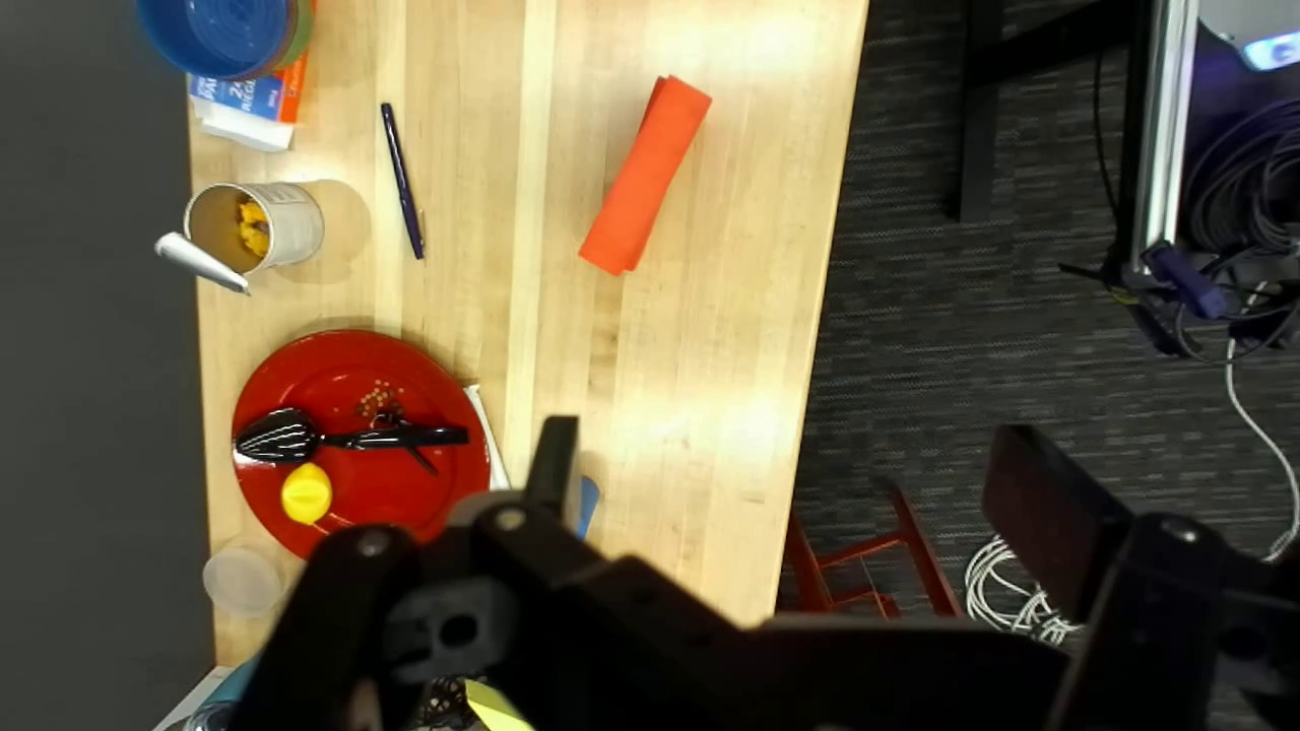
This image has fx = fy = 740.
**How far should the jaws open to grab the yellow lemon at pixel (305, 493)?
1. 4 inches
2. 2 inches**
2

**distance from camera to the pen at pixel (386, 108)?
1. 13 inches
2. 54 inches
3. 6 inches
4. 26 inches**
4

